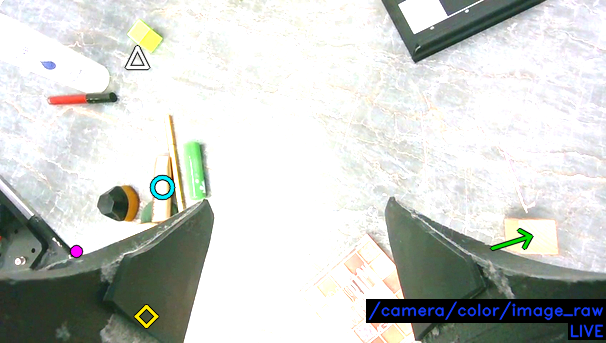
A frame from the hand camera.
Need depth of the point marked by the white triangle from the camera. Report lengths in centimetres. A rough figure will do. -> 41 cm
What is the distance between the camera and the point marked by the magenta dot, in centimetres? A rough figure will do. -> 40 cm
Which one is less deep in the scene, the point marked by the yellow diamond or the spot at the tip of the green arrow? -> The point marked by the yellow diamond
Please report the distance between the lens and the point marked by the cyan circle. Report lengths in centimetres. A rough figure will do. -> 37 cm
